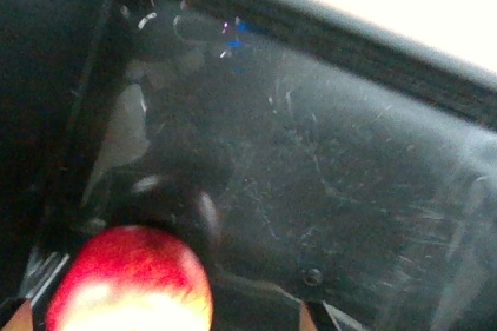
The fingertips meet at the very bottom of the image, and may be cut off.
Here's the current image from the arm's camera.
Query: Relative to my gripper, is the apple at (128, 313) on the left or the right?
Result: left
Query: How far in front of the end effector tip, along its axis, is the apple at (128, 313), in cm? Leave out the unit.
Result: 2.4
